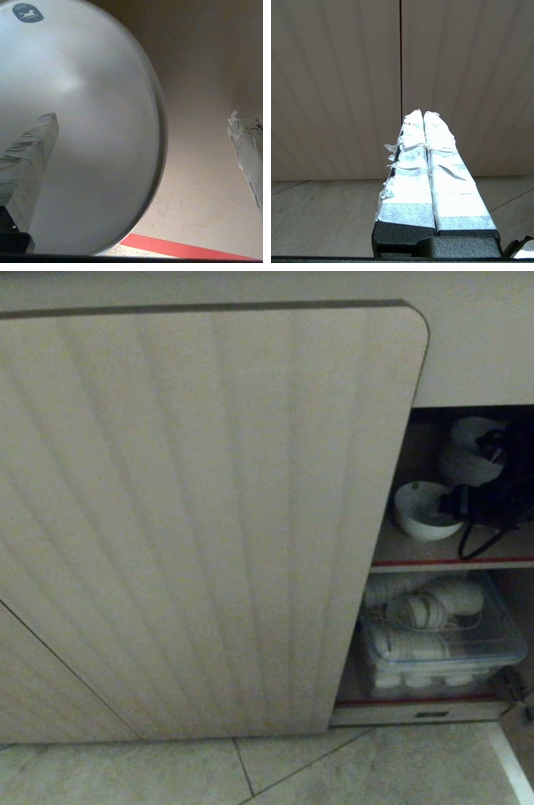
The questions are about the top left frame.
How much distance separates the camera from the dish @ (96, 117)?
146 millimeters
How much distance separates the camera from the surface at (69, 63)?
133 millimeters
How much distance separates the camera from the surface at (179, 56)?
147 millimeters
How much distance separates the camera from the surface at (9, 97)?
135 millimeters
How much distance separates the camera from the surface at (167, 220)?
149 millimeters
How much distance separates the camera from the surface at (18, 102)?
138 millimeters
